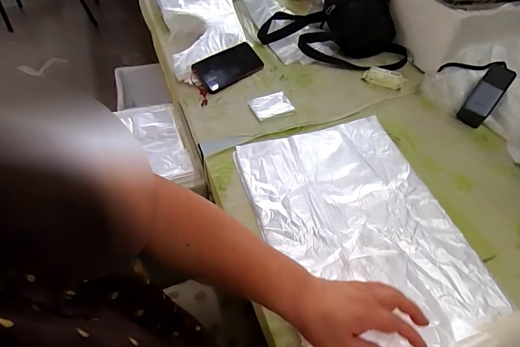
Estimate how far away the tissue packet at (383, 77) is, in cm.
74.5
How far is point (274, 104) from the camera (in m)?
0.66
